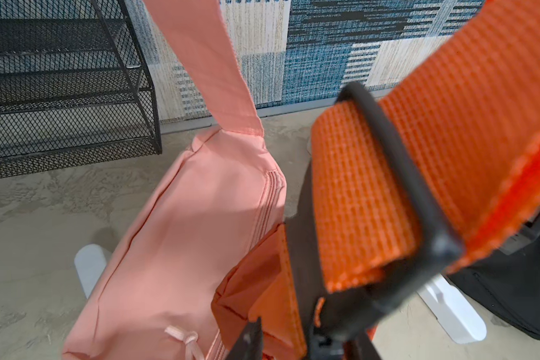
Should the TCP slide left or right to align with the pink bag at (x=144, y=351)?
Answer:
left
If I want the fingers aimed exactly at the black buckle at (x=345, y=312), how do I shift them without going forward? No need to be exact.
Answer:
1 centimeter right and 3 centimeters up
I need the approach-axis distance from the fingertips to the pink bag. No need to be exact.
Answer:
8 centimeters
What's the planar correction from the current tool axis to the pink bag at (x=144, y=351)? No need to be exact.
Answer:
13 centimeters left, 13 centimeters down
